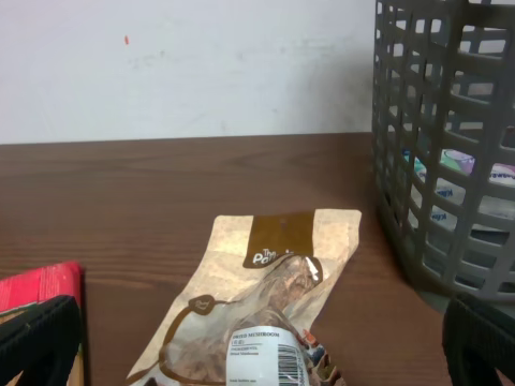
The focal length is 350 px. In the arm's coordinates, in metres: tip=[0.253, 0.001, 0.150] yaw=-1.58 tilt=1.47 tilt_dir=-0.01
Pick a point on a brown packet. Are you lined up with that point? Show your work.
Brown packet: pixel (234, 339)
Spot straight below the gripper: below the picture
Gap right in the picture ≈ -0.011 m
Gap up in the picture ≈ 0.076 m
Picture right, in the arm's axes = (cos(yaw), sin(yaw)) = (cos(-1.58), sin(-1.58)) = (-0.009, -1.000)
Picture up, in the arm's axes = (-sin(yaw), cos(yaw)) = (1.000, -0.009)
Move = gap right * picture right + gap up * picture up = -0.011 * (-0.009, -1.000) + 0.076 * (1.000, -0.009) = (0.076, 0.010) m
New position = tip + move = (0.253, 0.001) + (0.076, 0.010) = (0.329, 0.011) m
Length of the move = sqrt(0.076^2 + 0.010^2) = 0.077 m
Lined up (within 0.02 m)? 0.077 >= 0.02, so no
